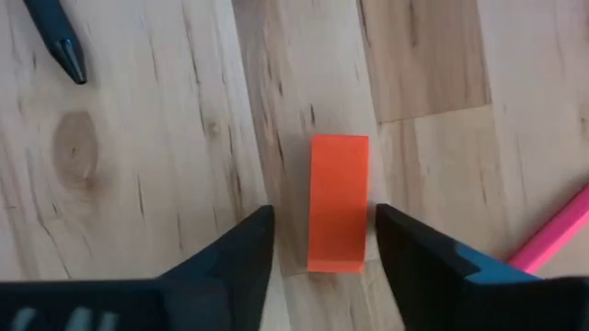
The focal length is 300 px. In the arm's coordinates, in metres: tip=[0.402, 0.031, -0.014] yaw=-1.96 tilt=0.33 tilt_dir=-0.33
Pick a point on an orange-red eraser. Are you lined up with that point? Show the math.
Orange-red eraser: at (337, 202)
Where the gripper would land: (328, 216)
Error right in the image ≈ 0.001 m
Error up in the image ≈ 0.008 m
Image right, in the arm's axes = (cos(yaw), sin(yaw)) = (cos(-1.96), sin(-1.96)) = (-0.379, -0.925)
Image up, in the arm's axes = (-sin(yaw), cos(yaw)) = (0.925, -0.379)
Move = error right * image right + error up * image up = 0.001 * (-0.379, -0.925) + 0.008 * (0.925, -0.379) = (0.007, -0.004) m
Target = tip + move = (0.402, 0.031) + (0.007, -0.004) = (0.409, 0.027) m
Length of the move = sqrt(0.007^2 + (-0.004)^2) = 0.008 m
Lined up (within 0.02 m)? 0.008 < 0.02, so yes
